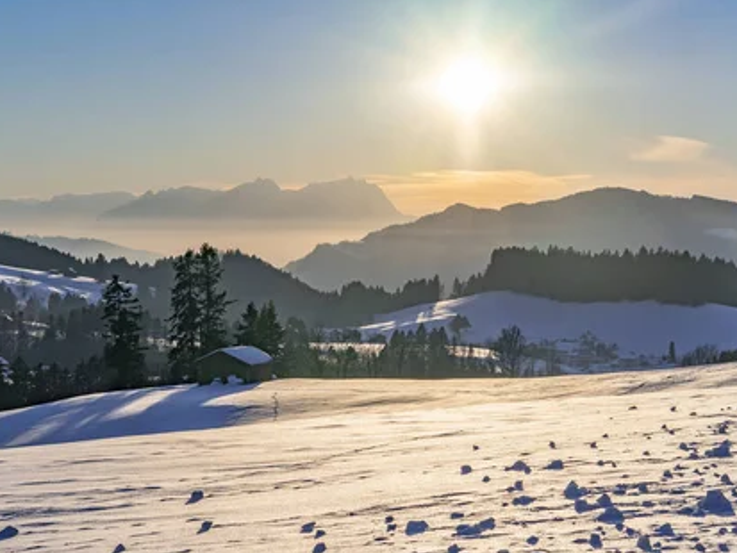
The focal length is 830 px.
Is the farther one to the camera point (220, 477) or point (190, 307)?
point (190, 307)

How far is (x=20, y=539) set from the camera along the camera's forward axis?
419 inches

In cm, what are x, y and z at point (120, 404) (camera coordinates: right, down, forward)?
(-1587, 817, 5283)

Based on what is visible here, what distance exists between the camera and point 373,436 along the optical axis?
67.3ft

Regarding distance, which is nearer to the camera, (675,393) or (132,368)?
(675,393)

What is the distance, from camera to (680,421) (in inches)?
659

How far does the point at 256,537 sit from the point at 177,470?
664cm

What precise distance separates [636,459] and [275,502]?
5427 mm

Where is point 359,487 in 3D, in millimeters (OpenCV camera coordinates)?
(-141, 3236, 12765)

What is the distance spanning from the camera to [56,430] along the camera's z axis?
4655cm

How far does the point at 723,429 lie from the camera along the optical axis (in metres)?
14.9

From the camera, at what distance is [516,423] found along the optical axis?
69.2ft

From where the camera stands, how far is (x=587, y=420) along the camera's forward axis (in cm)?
1972

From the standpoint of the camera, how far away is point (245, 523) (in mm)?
10867

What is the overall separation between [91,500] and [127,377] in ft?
194

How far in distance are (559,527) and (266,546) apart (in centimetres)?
327

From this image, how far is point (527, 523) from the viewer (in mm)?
9410

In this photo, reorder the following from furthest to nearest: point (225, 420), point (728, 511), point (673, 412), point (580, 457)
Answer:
1. point (225, 420)
2. point (673, 412)
3. point (580, 457)
4. point (728, 511)

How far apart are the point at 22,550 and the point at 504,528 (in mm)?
5821

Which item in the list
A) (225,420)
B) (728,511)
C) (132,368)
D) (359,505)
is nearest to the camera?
(728,511)

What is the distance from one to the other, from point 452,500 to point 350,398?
1464 inches

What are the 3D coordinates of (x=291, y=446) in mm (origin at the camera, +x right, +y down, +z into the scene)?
(-1770, 3921, 19132)

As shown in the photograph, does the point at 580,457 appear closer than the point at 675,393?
Yes
